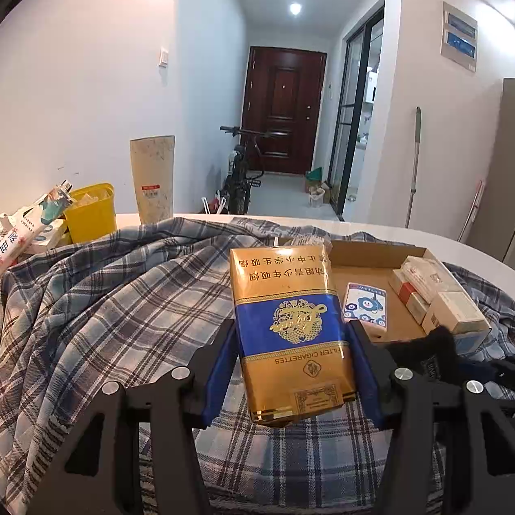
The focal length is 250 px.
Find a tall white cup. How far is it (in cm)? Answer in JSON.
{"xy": [153, 154], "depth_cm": 33.7}
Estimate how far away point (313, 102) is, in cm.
345.4
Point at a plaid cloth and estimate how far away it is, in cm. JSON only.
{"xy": [123, 307], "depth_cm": 22.8}
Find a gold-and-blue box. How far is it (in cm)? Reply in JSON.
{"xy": [296, 357], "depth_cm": 9.7}
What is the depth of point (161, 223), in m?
0.31
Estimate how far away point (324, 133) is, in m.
3.31
